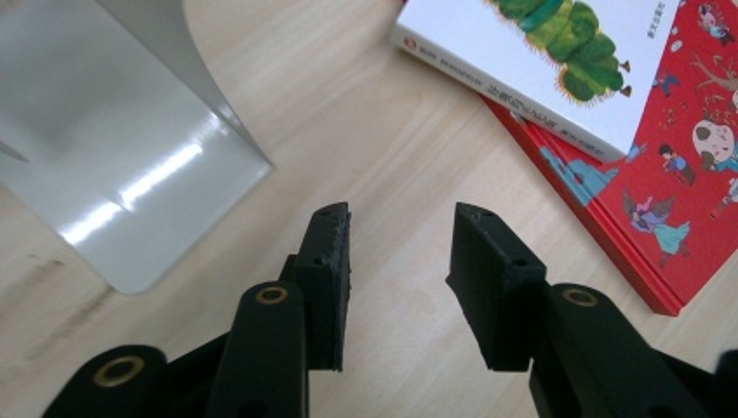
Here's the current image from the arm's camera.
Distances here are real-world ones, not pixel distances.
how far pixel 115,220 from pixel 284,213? 72 millimeters
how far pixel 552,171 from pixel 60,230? 231 millimeters
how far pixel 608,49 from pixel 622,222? 88 millimeters
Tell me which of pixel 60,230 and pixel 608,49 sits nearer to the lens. Pixel 60,230
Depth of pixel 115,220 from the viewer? 164 millimeters
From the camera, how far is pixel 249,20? 193 millimeters
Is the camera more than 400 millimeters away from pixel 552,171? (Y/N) N
